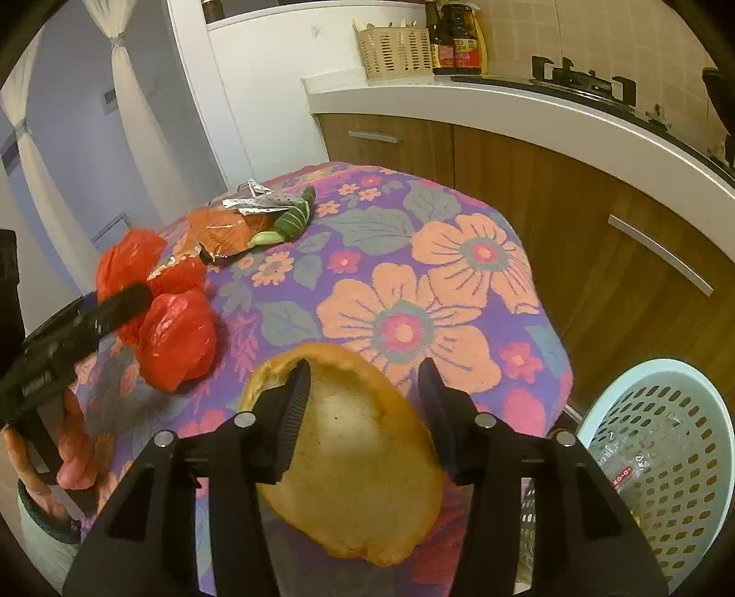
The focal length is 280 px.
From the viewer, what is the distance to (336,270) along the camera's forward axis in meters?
0.225

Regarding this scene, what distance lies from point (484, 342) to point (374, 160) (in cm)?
46.0

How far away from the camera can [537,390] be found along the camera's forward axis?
130 millimetres

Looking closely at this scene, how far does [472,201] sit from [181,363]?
289 millimetres

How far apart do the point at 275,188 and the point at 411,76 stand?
1.597ft

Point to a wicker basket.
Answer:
(394, 50)

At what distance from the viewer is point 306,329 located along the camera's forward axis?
0.190 metres

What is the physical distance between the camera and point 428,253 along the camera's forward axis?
0.217 metres

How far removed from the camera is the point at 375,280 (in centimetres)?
20.8

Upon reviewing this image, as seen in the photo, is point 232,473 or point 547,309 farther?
point 547,309

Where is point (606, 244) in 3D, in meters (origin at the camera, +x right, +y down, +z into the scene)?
(0.259, -0.058, 0.218)

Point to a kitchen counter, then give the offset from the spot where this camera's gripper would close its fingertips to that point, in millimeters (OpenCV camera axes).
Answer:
(528,106), offset (161, -228, 69)

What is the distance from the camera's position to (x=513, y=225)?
0.329 m

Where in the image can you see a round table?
[459, 220]

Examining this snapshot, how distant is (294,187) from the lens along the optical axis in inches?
14.20

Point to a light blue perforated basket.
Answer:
(665, 459)

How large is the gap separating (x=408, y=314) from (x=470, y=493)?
0.379ft

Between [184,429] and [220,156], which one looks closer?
[184,429]

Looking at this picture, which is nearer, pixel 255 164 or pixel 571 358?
pixel 571 358

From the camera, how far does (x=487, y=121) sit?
253 mm

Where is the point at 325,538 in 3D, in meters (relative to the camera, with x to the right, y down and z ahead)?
(-0.017, 0.100, 0.085)

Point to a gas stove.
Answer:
(584, 77)
